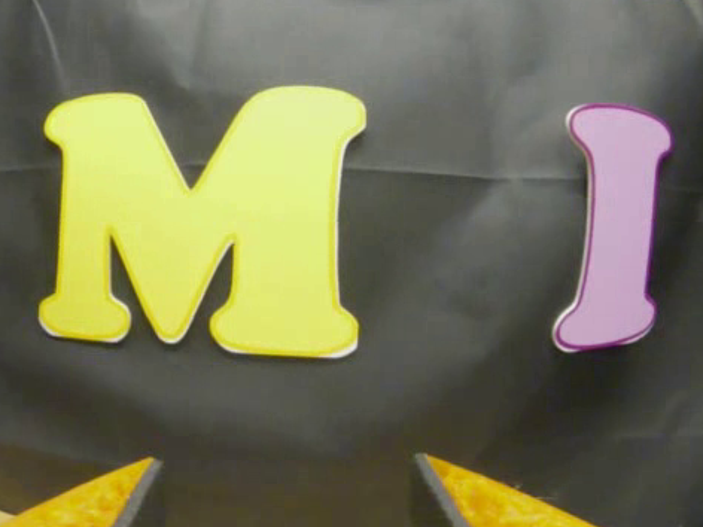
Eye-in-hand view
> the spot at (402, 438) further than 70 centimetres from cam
No
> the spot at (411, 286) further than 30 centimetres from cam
Yes
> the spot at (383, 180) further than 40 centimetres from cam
Yes
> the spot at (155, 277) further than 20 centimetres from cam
Yes
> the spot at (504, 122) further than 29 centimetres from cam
Yes
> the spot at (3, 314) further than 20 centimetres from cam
Yes
